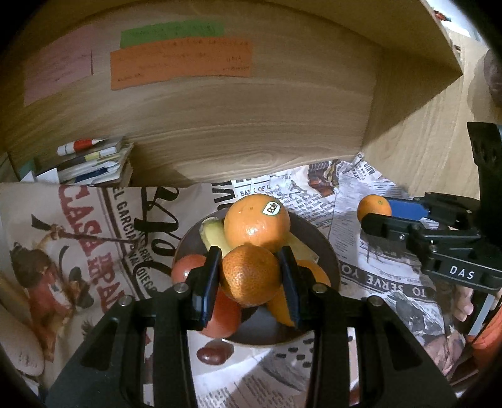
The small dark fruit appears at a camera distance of 5.2 inches.
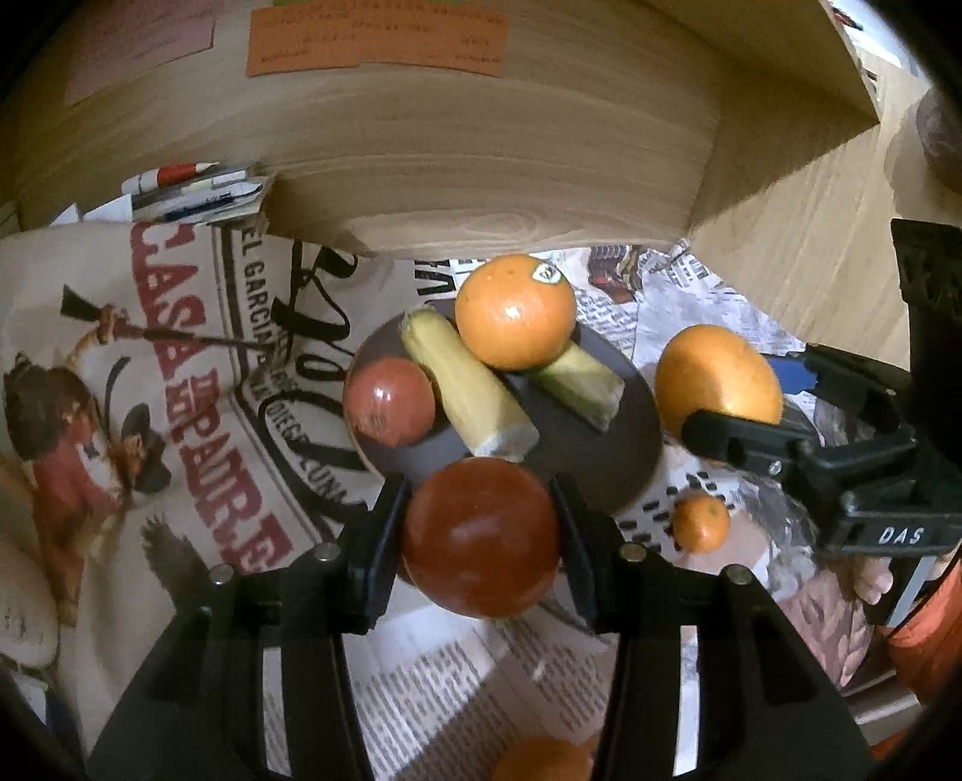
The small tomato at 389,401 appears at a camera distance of 6.7 inches.
